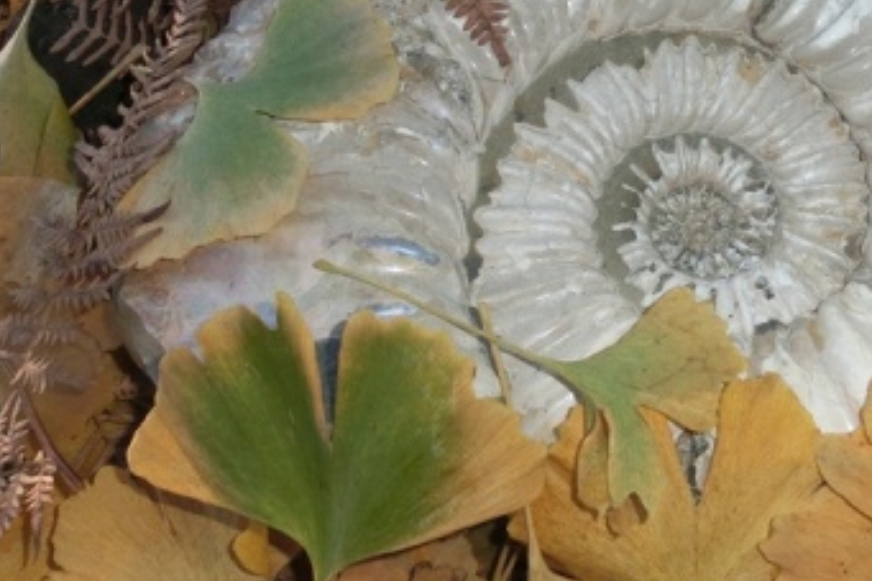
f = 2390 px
Say the depth of the leaf stem at [443, 316]. Use inches.
17.1 inches.
How far back from the lens is the ginkgo leaf at [341, 467] (inches)?
16.7 inches.
Is distance camera to the white ammonite shell smaller than 9.2 inches?
No.
How far from the camera would you say pixel [372, 136] is (inches)?
18.0 inches.
Pixel [489, 57] is less than 13 inches from camera, true?
No.
